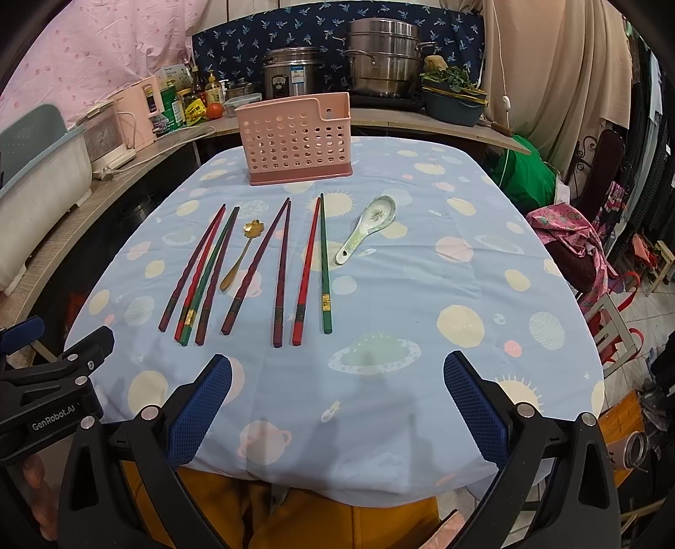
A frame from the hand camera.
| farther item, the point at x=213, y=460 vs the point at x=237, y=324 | The point at x=237, y=324 |
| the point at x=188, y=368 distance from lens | 8 inches |
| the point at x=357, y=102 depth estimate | 30 inches |
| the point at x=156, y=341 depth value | 8 inches |
